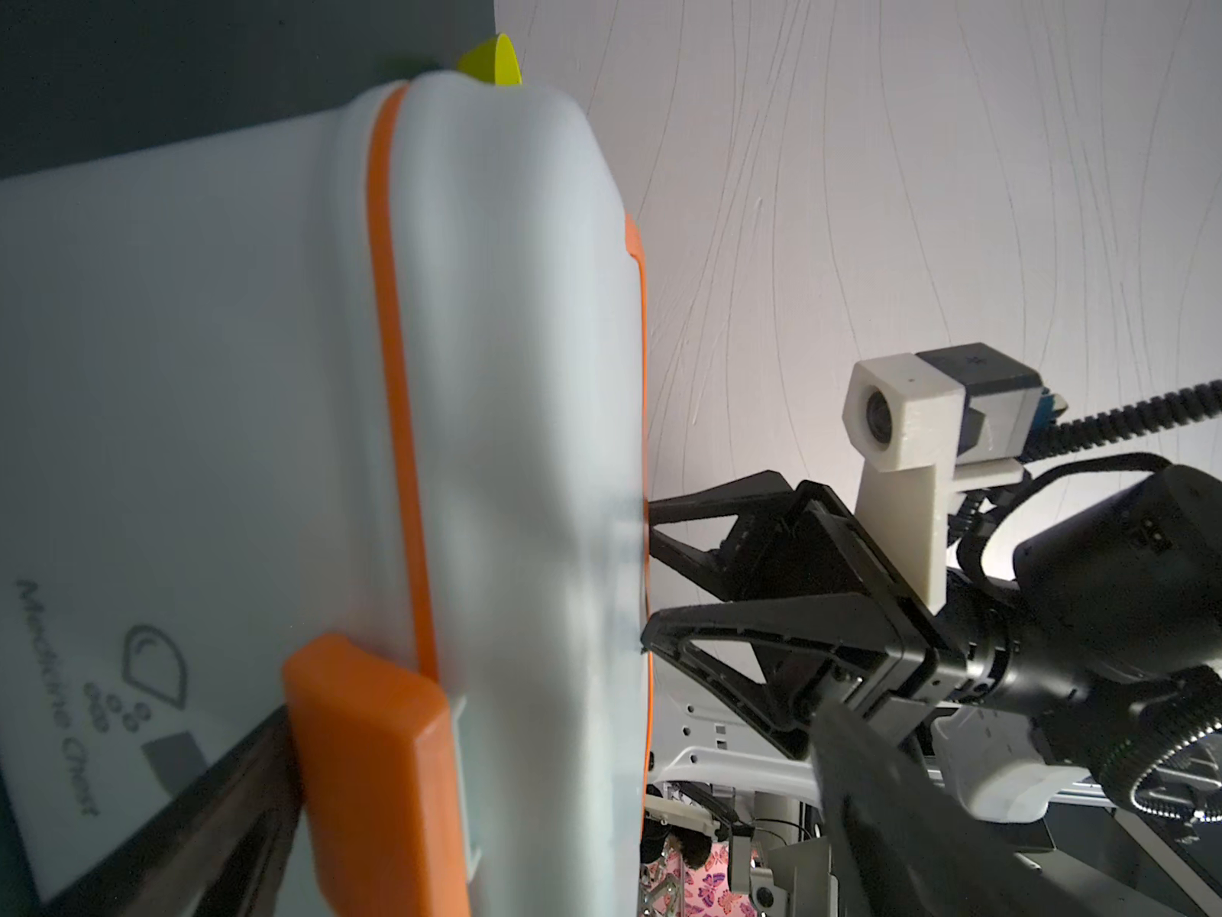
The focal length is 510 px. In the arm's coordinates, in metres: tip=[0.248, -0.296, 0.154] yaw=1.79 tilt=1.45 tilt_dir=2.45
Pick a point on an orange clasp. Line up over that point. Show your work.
Orange clasp: pixel (371, 762)
Where the gripper would land: (158, 714)
Offset right in the picture: about -0.019 m, after correcting for the viewing angle (in raw pixels, the point is right of the landing spot)
Offset up in the picture: about 0.001 m
Picture right, in the arm's axes = (cos(yaw), sin(yaw)) = (cos(1.79), sin(1.79)) = (-0.217, 0.976)
Picture up, in the arm's axes = (-sin(yaw), cos(yaw)) = (-0.976, -0.217)
Move = offset right * picture right + offset up * picture up = -0.019 * (-0.217, 0.976) + 0.001 * (-0.976, -0.217) = (0.003, -0.019) m
New position = tip + move = (0.248, -0.296) + (0.003, -0.019) = (0.251, -0.315) m
Distance to move = sqrt(0.003^2 + (-0.019)^2) = 0.019 m
Lined up before moving (within 0.02 m)? 0.019 < 0.02, so yes
